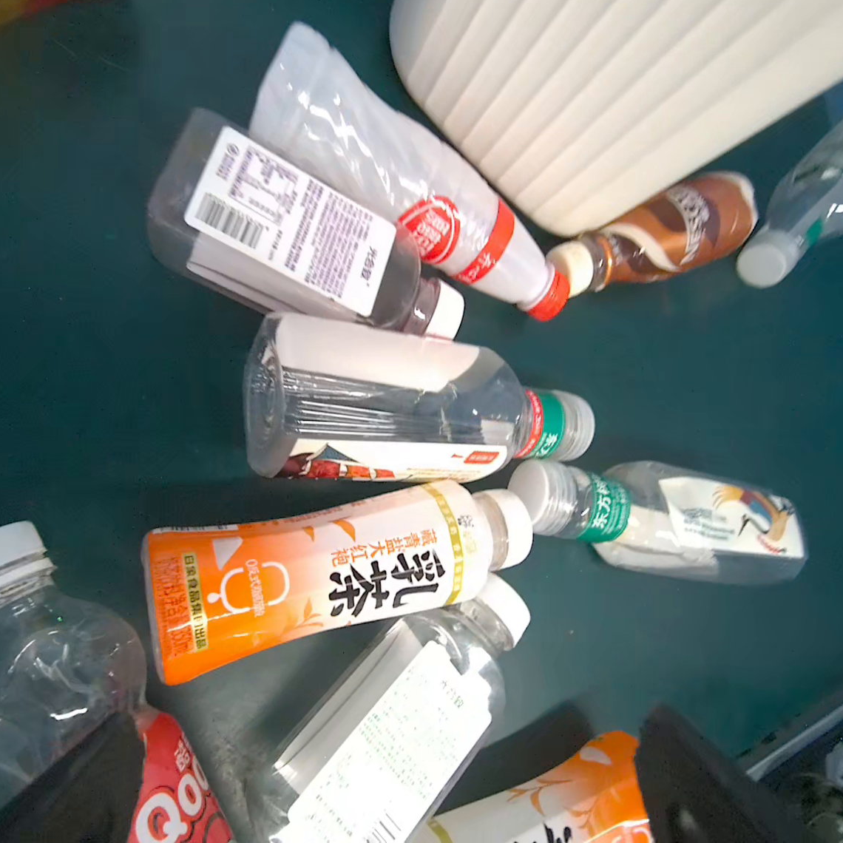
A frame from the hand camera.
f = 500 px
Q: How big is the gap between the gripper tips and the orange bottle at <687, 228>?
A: That's about 14.2 in.
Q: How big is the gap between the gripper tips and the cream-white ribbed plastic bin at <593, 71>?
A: That's about 11.4 in.
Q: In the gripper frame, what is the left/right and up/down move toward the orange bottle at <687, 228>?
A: It's 8.1 in to the right and 2.3 in up in the gripper's frame.
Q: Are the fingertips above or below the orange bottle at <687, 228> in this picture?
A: In the picture, the fingertips are below the orange bottle at <687, 228>.
